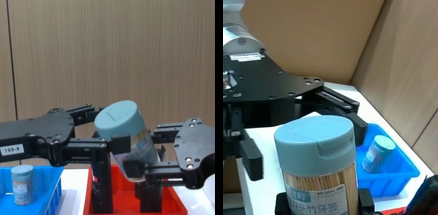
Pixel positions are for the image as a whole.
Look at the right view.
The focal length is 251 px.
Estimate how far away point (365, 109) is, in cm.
85.7
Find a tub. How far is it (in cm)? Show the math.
Position in the image: (316, 186)
Endpoints: (284, 186), (356, 181)
Apparent size = √((356 - 284)² + (186 - 181)²) = 72 px
True size ≈ 4.0 cm
Depth = focal length · true size / apparent size = 251 · 4.0 / 72 = 13.9 cm
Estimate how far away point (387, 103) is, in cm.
83.1
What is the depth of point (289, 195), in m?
0.140
